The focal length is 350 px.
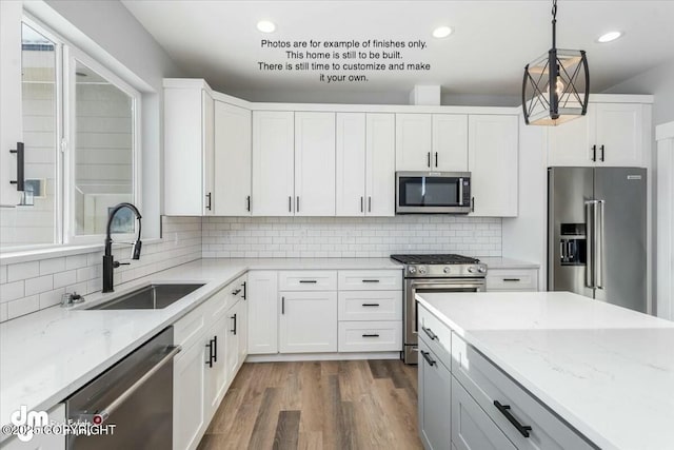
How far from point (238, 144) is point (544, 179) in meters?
2.88

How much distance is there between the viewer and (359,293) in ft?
10.9

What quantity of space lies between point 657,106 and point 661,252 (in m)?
1.33

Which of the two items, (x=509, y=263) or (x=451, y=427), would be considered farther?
(x=509, y=263)

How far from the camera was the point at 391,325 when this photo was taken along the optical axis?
3.32 metres

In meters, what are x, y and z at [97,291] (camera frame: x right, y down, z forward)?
(-1.39, 0.38, 2.03)

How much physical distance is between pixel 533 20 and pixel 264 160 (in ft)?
8.07

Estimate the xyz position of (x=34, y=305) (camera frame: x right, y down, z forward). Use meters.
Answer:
(-1.37, 0.36, 1.58)

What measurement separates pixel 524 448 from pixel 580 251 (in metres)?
2.73

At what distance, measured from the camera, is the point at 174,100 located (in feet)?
9.58

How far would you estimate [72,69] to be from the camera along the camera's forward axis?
1967 mm

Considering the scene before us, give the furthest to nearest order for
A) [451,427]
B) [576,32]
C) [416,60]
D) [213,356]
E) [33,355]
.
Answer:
1. [416,60]
2. [576,32]
3. [213,356]
4. [451,427]
5. [33,355]

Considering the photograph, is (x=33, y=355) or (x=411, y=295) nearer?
(x=33, y=355)

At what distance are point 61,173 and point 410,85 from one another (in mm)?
3052

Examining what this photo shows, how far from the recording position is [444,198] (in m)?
3.49

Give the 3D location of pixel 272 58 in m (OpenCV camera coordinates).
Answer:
(-0.56, -1.44, 3.02)

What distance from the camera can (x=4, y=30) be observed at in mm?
982

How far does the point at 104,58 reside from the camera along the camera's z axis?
2.16 m

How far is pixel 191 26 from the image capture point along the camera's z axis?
2529mm

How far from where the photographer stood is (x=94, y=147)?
2234 mm

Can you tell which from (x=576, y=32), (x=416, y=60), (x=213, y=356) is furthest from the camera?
(x=416, y=60)

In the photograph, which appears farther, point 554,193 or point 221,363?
point 554,193

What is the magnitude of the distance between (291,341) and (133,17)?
2.83 metres
